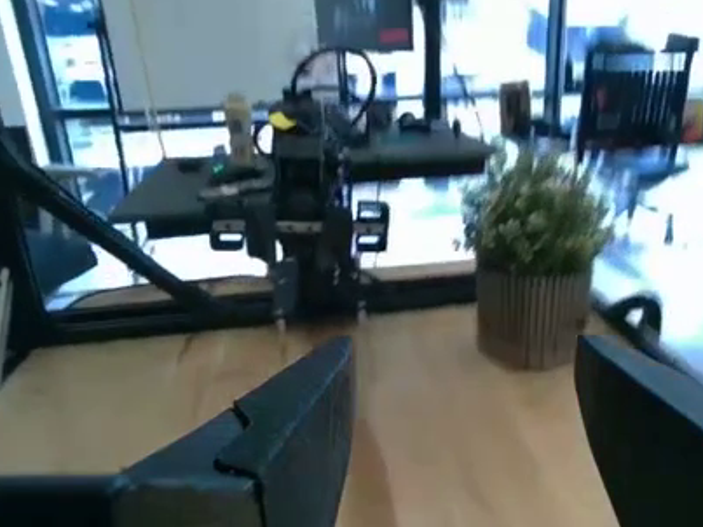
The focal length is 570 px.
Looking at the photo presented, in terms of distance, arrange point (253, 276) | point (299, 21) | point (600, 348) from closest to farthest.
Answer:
point (600, 348) < point (253, 276) < point (299, 21)

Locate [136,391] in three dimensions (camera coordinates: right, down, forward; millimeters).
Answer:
(-232, 141, 651)

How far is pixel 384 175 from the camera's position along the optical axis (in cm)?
111.6

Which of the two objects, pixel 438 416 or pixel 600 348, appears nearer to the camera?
pixel 600 348

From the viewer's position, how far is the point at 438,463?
0.498 meters

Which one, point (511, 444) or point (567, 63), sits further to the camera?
point (567, 63)

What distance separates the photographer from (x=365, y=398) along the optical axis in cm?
60.2

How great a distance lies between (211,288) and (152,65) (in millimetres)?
2622

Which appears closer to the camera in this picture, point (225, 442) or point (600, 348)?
point (225, 442)

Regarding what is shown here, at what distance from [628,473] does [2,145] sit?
752mm

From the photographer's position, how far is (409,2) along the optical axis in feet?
3.497

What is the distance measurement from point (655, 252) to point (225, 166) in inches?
110.13

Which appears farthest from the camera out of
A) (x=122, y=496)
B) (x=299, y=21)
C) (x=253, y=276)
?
(x=299, y=21)

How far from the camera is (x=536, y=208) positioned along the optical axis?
1.810ft

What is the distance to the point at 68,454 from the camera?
0.557m

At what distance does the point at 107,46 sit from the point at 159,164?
1945mm

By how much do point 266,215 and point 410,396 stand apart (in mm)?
240

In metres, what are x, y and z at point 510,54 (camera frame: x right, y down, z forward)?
(0.997, -1.304, 3.428)

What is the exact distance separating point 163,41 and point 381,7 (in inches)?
90.05

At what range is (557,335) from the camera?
60.1 centimetres

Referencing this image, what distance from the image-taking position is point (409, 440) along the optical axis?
531 millimetres

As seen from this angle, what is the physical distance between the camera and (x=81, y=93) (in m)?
3.546

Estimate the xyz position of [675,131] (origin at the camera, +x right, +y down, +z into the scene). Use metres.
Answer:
(1.365, -0.555, 2.222)
